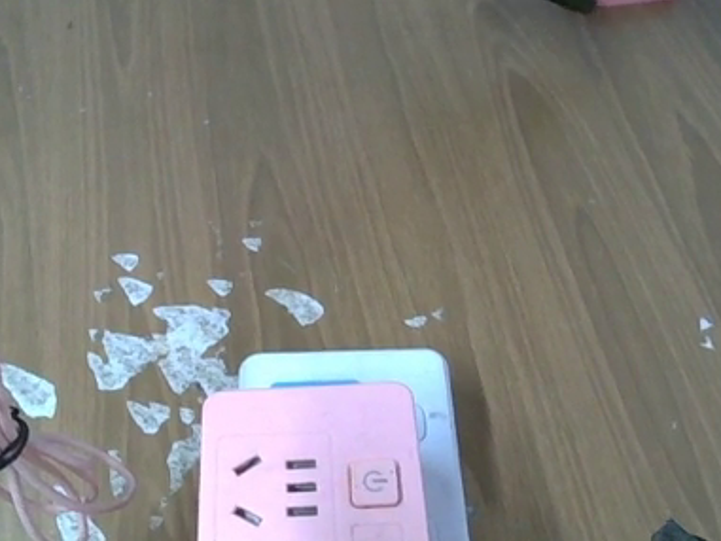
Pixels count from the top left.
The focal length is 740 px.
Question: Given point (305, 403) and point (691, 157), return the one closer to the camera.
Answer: point (305, 403)

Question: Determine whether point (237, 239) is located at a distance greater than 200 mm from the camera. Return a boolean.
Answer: true

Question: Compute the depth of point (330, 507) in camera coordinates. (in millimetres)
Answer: 186

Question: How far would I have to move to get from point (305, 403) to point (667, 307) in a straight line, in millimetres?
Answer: 199

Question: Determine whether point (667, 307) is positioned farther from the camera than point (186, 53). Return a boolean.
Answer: false

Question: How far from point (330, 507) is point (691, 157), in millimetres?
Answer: 286

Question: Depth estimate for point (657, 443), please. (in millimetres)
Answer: 298

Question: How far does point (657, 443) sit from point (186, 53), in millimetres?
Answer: 309

